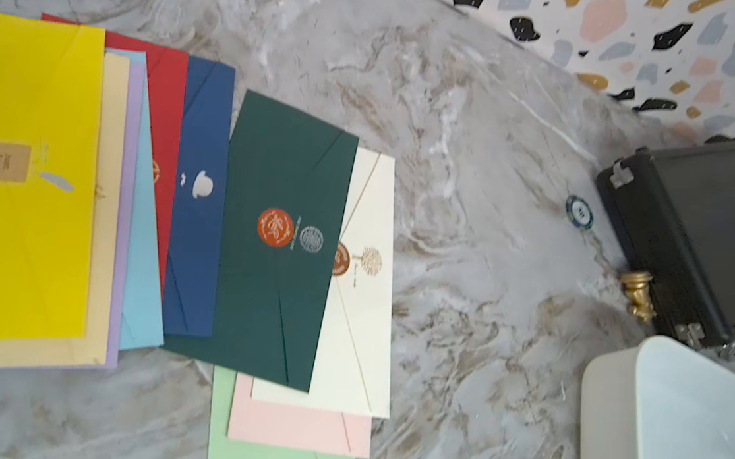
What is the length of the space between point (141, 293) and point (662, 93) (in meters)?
0.716

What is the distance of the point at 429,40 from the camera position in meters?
0.536

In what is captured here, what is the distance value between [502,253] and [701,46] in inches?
15.10

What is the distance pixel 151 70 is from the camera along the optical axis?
340 mm

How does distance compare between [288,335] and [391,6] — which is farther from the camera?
[391,6]

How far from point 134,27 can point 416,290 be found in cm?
32.3

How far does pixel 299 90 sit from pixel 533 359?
0.326 metres

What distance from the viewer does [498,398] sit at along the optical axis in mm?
413

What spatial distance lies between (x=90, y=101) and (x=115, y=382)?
19.0cm

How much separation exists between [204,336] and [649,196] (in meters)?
0.489

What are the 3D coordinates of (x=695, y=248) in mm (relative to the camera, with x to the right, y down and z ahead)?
(338, 19, 525)

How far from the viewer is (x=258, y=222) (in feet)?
1.136

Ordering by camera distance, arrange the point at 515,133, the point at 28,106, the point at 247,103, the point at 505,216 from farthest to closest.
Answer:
the point at 515,133
the point at 505,216
the point at 247,103
the point at 28,106

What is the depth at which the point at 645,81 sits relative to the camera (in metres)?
0.664

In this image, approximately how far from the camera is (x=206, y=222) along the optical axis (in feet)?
1.063

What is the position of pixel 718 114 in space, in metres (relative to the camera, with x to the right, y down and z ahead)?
(0.483, -0.151, 0.709)

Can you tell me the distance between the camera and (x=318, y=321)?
346mm

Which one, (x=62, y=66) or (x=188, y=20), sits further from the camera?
(x=188, y=20)

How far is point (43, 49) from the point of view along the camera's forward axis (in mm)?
296

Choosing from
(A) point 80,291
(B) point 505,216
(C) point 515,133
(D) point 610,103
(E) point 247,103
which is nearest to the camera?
(A) point 80,291

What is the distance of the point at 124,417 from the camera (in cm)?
26.0

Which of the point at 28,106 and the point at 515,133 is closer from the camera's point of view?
the point at 28,106

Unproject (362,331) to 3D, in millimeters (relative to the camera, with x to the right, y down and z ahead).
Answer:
(-8, 79, 366)
